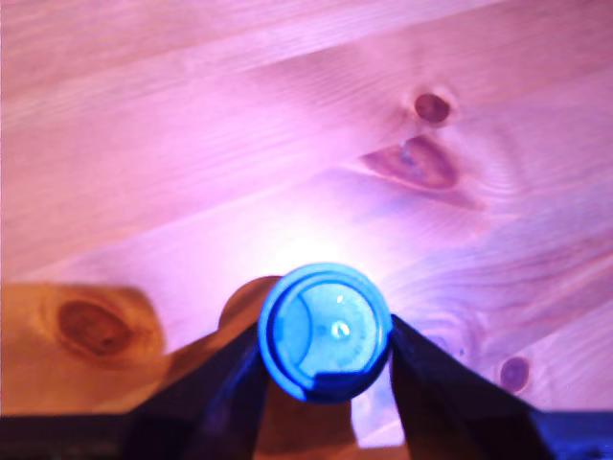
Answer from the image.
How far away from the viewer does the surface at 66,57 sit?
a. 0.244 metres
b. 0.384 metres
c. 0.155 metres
c

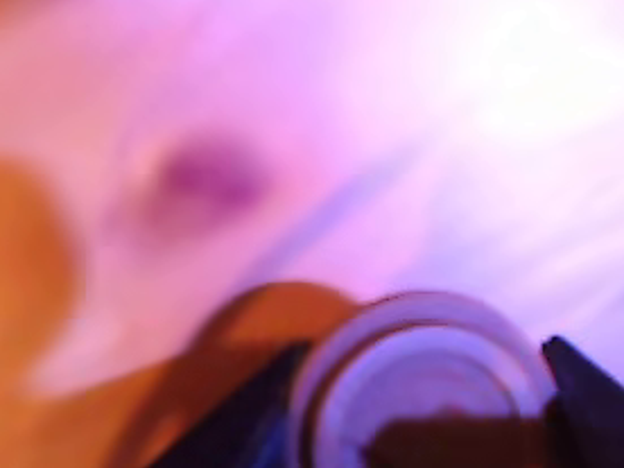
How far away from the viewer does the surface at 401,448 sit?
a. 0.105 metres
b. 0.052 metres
a

